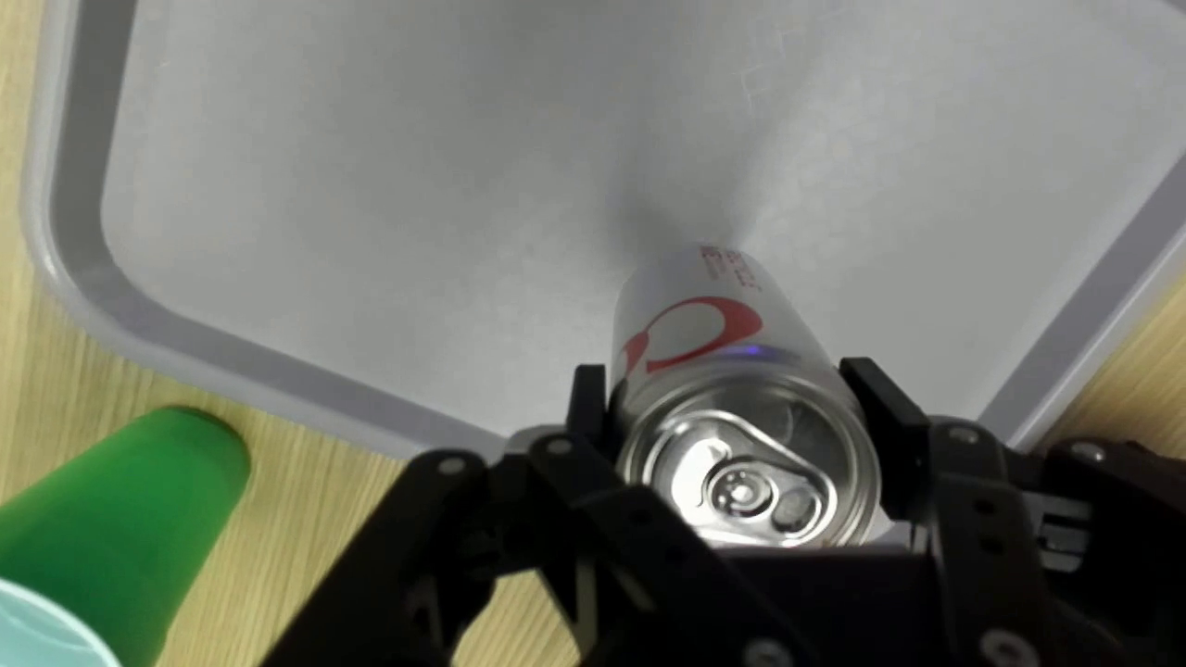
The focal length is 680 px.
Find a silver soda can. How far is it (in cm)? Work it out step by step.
Position in the image: (747, 447)
Edges: (614, 401), (850, 393)
Apparent size = √((850 - 614)² + (401 - 393)²) = 236 px
Actual size ≈ 4.8 cm
Depth = focal length × actual size / apparent size = 680 × 4.8 / 236 = 13.8 cm
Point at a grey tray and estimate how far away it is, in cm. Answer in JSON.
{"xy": [359, 188], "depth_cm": 26.4}
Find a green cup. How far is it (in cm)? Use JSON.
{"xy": [113, 526], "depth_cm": 23.0}
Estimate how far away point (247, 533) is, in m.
0.33
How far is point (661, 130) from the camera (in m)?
0.26
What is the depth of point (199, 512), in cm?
26.9
